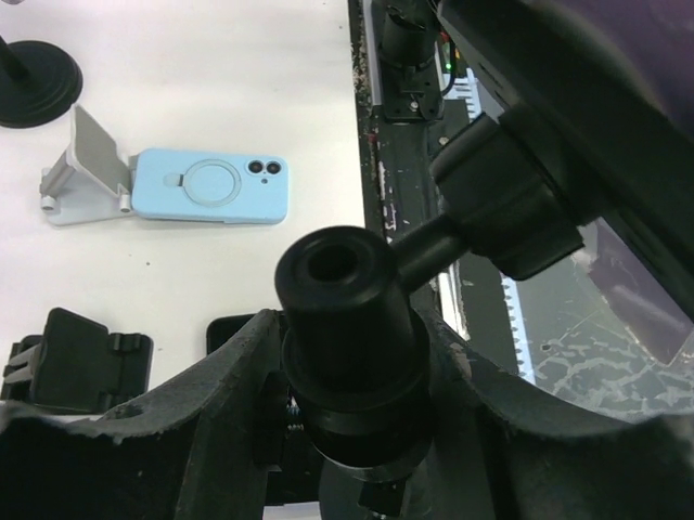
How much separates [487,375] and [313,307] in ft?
0.129

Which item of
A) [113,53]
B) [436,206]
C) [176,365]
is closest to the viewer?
[176,365]

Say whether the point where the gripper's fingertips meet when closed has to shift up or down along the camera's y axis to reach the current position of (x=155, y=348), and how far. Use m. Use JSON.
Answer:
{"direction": "down", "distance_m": 0.062}

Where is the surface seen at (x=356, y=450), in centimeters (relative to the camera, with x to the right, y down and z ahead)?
(0.2, 4.1, 10.1)

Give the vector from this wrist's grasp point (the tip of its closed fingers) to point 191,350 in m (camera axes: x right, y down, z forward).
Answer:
(-0.143, 0.064, 0.281)

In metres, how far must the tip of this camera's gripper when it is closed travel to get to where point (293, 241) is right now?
0.334

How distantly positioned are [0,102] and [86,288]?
238 millimetres

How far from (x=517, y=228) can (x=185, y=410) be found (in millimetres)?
60

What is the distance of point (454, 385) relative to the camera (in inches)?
3.62

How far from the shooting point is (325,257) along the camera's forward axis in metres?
0.087

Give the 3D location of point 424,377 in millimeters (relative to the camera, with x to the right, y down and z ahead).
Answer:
(17, 25, 100)

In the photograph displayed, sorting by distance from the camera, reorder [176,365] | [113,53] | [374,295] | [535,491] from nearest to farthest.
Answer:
[535,491] < [374,295] < [176,365] < [113,53]

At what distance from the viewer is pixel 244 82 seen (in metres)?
0.547

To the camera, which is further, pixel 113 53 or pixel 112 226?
pixel 113 53

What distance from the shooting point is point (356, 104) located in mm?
547

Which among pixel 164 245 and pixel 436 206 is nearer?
pixel 164 245

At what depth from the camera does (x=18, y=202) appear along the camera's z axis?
47.6 cm

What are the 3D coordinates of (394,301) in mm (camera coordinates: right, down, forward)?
(8, 7, 83)

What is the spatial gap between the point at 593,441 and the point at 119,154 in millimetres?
547

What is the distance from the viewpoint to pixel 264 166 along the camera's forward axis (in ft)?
1.616

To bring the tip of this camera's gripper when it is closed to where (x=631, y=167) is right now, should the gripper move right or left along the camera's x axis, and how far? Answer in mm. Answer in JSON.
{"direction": "right", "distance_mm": 34}

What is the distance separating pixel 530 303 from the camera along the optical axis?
463 mm

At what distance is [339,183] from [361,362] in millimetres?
429

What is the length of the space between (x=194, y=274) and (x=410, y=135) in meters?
0.279

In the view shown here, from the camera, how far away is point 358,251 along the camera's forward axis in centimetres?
8.4

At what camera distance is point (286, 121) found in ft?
1.741

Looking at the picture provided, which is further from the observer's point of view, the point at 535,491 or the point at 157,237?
the point at 157,237
